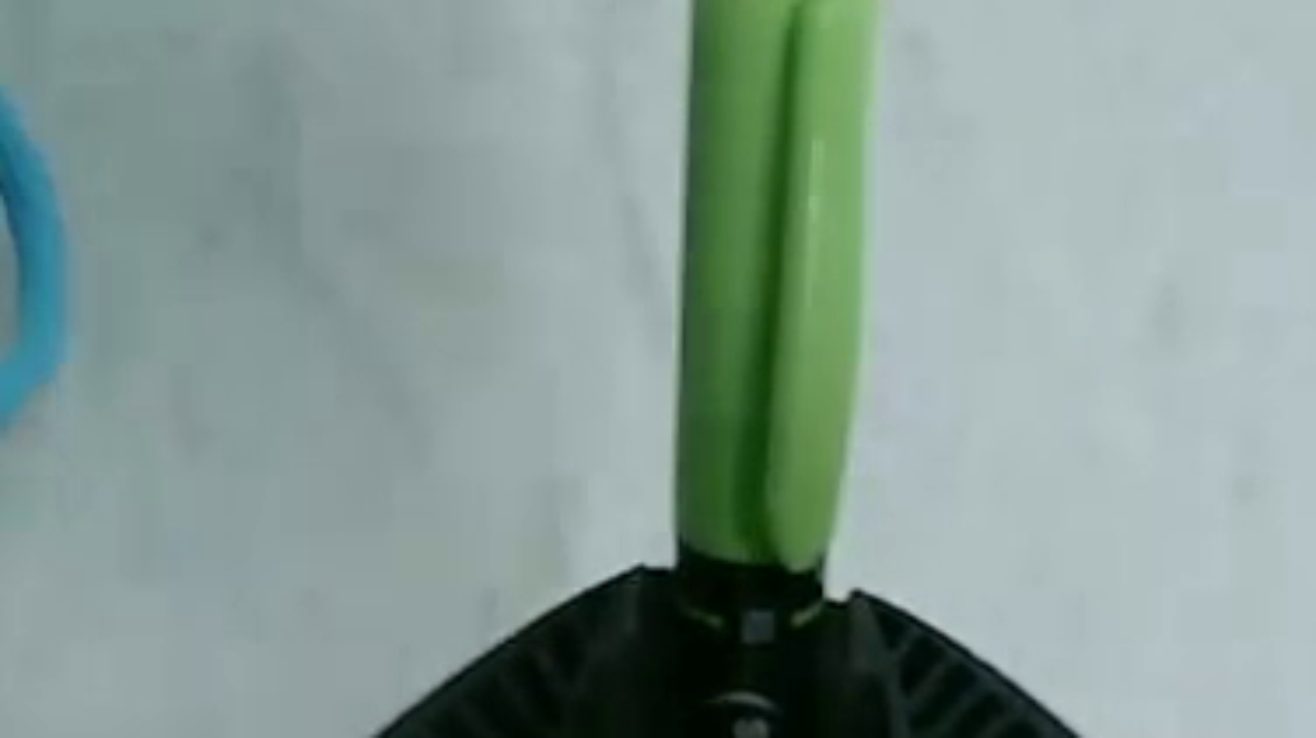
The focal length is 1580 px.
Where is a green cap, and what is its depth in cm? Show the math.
Pixel: (789, 1)
Endpoints: (687, 242), (859, 249)
Apparent size = sqrt((859 - 687)^2 + (249 - 242)^2) = 172 px
Physical size ≈ 1.3 cm
Distance = focal length * physical size / apparent size = 1580 * 1.3 / 172 = 11.9 cm
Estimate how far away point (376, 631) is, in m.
0.213
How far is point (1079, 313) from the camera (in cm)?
21.0
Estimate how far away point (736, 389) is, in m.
0.123
